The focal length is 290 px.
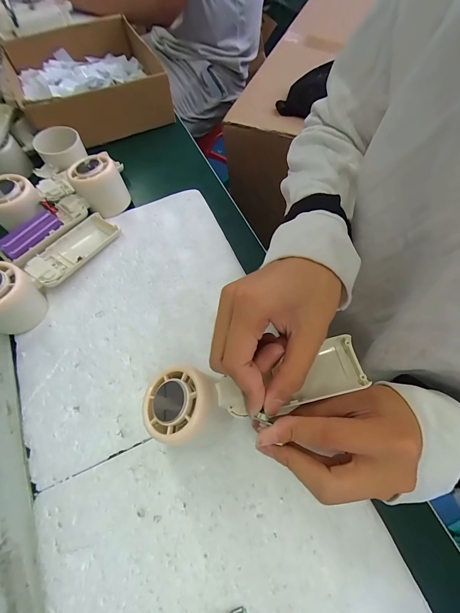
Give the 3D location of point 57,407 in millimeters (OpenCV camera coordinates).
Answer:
(-158, 93, 275)

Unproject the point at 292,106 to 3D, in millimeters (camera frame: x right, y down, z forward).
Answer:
(114, -360, 515)

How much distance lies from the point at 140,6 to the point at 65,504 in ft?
2.904

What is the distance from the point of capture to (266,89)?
551 mm

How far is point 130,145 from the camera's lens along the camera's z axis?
17.90 inches

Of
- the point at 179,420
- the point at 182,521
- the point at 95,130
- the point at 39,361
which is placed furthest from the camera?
the point at 95,130

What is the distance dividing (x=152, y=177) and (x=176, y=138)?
3.50 inches

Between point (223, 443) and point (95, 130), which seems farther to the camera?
point (95, 130)

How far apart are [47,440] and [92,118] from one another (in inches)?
16.12

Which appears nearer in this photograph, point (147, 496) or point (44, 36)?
point (147, 496)

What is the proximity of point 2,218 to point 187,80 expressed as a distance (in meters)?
0.695

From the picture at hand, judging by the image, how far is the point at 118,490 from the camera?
0.244m

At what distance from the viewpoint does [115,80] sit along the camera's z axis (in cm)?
45.5

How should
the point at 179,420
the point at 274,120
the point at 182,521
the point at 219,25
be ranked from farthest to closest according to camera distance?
the point at 219,25 → the point at 274,120 → the point at 182,521 → the point at 179,420

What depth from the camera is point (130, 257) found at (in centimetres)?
34.7

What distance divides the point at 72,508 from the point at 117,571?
5.8cm

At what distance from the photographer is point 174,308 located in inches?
12.57

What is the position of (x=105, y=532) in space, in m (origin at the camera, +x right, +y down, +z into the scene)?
(-0.096, 0.176, 0.232)

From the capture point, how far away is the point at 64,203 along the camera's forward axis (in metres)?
0.352

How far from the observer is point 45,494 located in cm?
24.5

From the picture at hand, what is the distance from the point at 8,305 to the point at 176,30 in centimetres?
82.1

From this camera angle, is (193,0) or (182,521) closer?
(182,521)

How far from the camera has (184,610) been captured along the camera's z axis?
0.691ft
